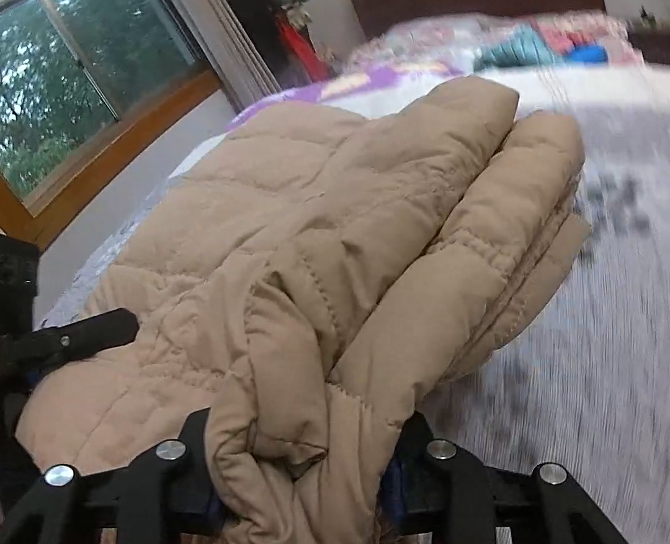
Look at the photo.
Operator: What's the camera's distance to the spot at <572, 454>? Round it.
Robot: approximately 17 cm
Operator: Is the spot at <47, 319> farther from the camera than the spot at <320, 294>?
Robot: yes
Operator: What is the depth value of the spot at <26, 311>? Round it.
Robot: approximately 20 cm
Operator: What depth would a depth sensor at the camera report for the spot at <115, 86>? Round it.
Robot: approximately 150 cm
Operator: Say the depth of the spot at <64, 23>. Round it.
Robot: approximately 120 cm
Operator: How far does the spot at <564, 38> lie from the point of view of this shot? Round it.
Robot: approximately 110 cm
